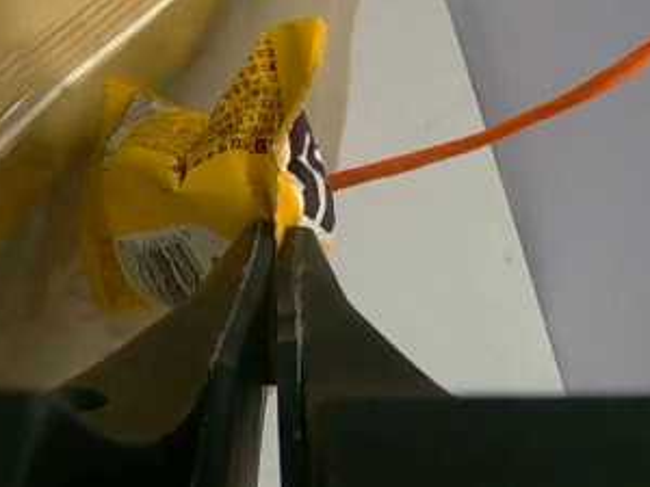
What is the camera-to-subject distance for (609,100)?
2.042 feet

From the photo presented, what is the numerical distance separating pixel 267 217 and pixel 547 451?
118 mm

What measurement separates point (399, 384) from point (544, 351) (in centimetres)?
66.1

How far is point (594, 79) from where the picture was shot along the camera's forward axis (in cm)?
61.6

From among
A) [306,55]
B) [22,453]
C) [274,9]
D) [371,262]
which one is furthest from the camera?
[371,262]

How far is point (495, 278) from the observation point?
2.231ft

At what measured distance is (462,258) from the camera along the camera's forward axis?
2.149 ft

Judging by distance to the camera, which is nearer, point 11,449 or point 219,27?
point 11,449

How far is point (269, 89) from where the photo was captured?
0.153 metres

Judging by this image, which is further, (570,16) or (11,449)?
(570,16)

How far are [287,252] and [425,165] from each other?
20.04 inches

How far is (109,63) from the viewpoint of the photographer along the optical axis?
21.5 centimetres

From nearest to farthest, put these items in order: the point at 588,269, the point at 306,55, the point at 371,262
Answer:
the point at 306,55 → the point at 371,262 → the point at 588,269

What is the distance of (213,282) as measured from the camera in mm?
114

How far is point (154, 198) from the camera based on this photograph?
172 millimetres

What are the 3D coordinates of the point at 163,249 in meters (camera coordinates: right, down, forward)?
(-0.034, 0.001, 0.178)

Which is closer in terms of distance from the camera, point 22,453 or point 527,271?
point 22,453

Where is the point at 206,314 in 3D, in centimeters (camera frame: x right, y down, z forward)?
(-1.4, 0.8, 10.1)

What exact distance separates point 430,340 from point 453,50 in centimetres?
23.1

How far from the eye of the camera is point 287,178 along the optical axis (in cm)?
14.8

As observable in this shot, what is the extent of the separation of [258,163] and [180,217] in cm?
2.7

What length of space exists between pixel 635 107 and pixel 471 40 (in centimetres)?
14.6

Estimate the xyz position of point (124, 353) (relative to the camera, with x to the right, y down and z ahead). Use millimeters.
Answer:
(-21, 11, 90)
